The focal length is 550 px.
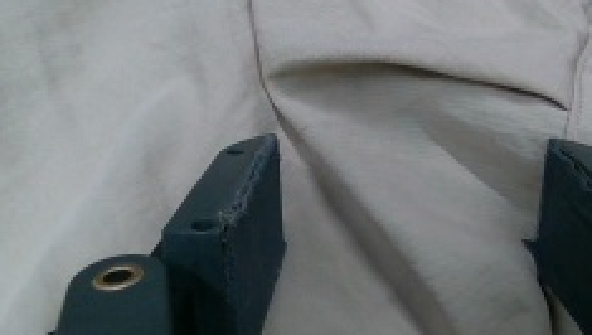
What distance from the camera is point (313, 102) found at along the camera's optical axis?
0.368 ft

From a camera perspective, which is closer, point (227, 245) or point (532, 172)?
point (227, 245)

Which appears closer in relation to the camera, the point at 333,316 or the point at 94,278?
the point at 94,278

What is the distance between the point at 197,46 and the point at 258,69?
0.58 inches

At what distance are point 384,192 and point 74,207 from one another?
0.056 meters

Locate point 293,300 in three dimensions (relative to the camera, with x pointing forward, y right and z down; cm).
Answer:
(9.3, 0.0, 2.3)

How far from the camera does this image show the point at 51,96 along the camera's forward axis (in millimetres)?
120

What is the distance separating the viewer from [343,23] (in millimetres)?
122

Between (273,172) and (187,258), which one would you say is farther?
(273,172)

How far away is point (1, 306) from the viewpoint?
10.0cm

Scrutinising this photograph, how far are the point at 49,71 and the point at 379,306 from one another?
8.6 cm

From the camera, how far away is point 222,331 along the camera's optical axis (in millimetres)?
71

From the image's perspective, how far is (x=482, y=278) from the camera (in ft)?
0.288

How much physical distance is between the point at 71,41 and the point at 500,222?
0.325ft

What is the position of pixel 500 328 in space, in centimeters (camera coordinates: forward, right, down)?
(8.4, 3.3, 2.6)

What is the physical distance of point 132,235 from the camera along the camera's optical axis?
10.2cm

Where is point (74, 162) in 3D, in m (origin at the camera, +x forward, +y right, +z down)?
(0.110, -0.042, -0.001)

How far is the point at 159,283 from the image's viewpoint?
0.216 ft

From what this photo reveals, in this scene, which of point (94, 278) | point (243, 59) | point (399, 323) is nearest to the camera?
point (94, 278)

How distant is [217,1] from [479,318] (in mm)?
91

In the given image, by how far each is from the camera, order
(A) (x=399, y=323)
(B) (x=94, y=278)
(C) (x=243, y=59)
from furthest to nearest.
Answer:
(C) (x=243, y=59) → (A) (x=399, y=323) → (B) (x=94, y=278)

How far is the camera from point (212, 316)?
7.0cm

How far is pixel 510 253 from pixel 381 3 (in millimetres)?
67
